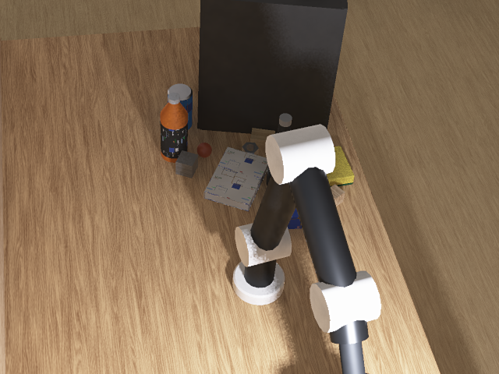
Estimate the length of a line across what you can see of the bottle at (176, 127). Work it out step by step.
Actual span ≈ 6.7 cm
Edge pixels: (161, 127), (187, 127)
Span in the image = 187 - 161 = 26 px
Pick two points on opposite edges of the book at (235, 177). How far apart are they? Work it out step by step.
Actual span ≈ 12.2 cm
Edge pixels: (216, 169), (258, 188)
Span in the image = sqrt((258 - 216)^2 + (188 - 169)^2) = 46 px
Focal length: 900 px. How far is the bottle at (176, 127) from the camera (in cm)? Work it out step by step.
Distance = focal length * actual span / span in the image = 900 * 6.7 / 26 = 231.9 cm
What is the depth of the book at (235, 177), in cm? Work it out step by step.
Distance = focal length * actual span / span in the image = 900 * 12.2 / 46 = 238.7 cm
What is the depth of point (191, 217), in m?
2.24
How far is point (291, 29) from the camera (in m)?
2.19
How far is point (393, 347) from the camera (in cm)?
201.4
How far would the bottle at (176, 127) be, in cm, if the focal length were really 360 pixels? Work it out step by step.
Distance = focal length * actual span / span in the image = 360 * 6.7 / 26 = 92.8 cm
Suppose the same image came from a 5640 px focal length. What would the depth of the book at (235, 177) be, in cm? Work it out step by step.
Distance = focal length * actual span / span in the image = 5640 * 12.2 / 46 = 1495.8 cm
